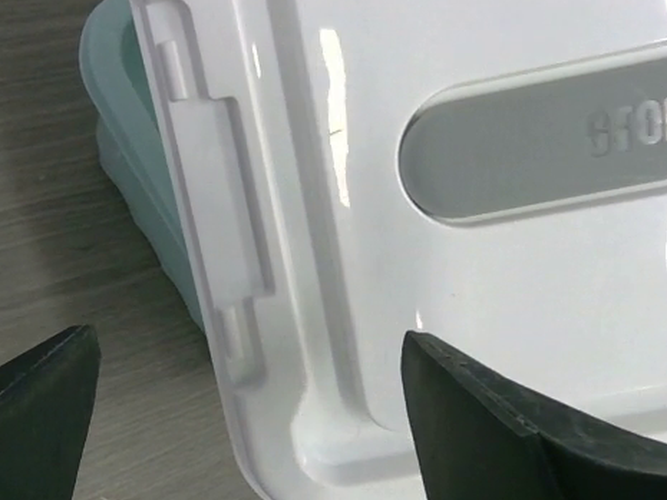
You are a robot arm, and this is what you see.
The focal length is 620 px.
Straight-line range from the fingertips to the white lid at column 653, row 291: 122 mm.
